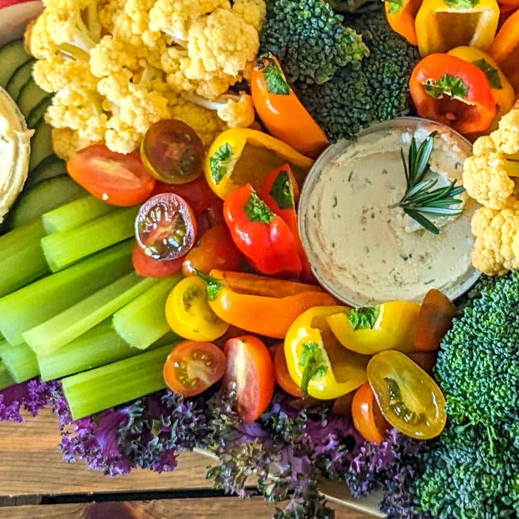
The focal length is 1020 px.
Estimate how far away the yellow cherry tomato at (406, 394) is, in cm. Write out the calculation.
Opposite edges: (390, 350), (427, 439)
Actual span ≈ 4.7 cm
Span in pixels = √((427 − 390)² + (439 − 350)²) = 96 px
Depth = focal length × actual span / span in pixels = 1020 × 4.7 / 96 = 49.9 cm
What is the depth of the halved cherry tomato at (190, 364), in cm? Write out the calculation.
Opposite edges: (163, 368), (226, 368)
Actual span ≈ 3.2 cm
Span in pixels = 226 − 163 = 63 px
Depth = focal length × actual span / span in pixels = 1020 × 3.2 / 63 = 51.8 cm
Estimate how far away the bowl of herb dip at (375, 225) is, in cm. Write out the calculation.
Opposite edges: (391, 119), (390, 300)
Actual span ≈ 9.6 cm
Span in pixels = √((391 − 390)² + (300 − 119)²) = 181 px
Depth = focal length × actual span / span in pixels = 1020 × 9.6 / 181 = 54.1 cm
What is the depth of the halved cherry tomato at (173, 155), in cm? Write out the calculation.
Opposite edges: (140, 151), (206, 151)
Actual span ≈ 3.3 cm
Span in pixels = 206 − 140 = 66 px
Depth = focal length × actual span / span in pixels = 1020 × 3.3 / 66 = 51.0 cm
